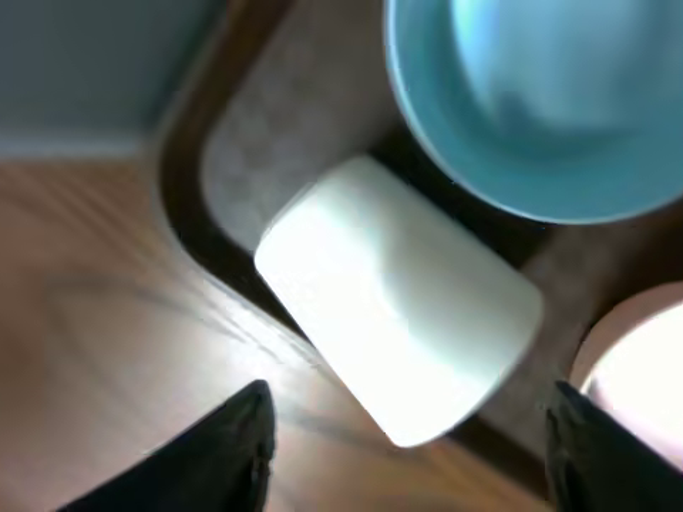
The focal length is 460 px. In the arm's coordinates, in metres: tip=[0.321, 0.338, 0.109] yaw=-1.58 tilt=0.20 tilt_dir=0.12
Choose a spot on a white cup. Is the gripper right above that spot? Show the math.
White cup: at (429, 354)
Spot straight below the gripper: (407, 346)
Gap right in the image ≈ 0.006 m
Gap up in the image ≈ -0.002 m
Image right, in the arm's axes = (cos(yaw), sin(yaw)) = (cos(-1.58), sin(-1.58)) = (-0.009, -1.000)
Image up, in the arm's axes = (-sin(yaw), cos(yaw)) = (1.000, -0.009)
Move = gap right × image right + gap up × image up = 0.006 × (-0.009, -1.000) + (-0.002) × (1.000, -0.009) = (-0.002, -0.006) m
Target = tip + move = (0.321, 0.338) + (-0.002, -0.006) = (0.319, 0.332) m
Distance to move = √((-0.002)² + (-0.006)²) = 0.006 m
Lined up (within 0.02 m)? 0.006 < 0.02, so yes
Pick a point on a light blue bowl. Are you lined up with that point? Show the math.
Light blue bowl: at (568, 179)
Spot straight below the gripper: (407, 346)
Gap right in the image ≈ 0.059 m
Gap up in the image ≈ 0.043 m
Image right, in the arm's axes = (cos(yaw), sin(yaw)) = (cos(-1.58), sin(-1.58)) = (-0.009, -1.000)
Image up, in the arm's axes = (-sin(yaw), cos(yaw)) = (1.000, -0.009)
Move = gap right × image right + gap up × image up = 0.059 × (-0.009, -1.000) + 0.043 × (1.000, -0.009) = (0.042, -0.059) m
Target = tip + move = (0.321, 0.338) + (0.042, -0.059) = (0.363, 0.279) m
Distance to move = √(0.042² + (-0.059)²) = 0.072 m
Lined up (within 0.02 m)? 0.072 ≥ 0.02, so no
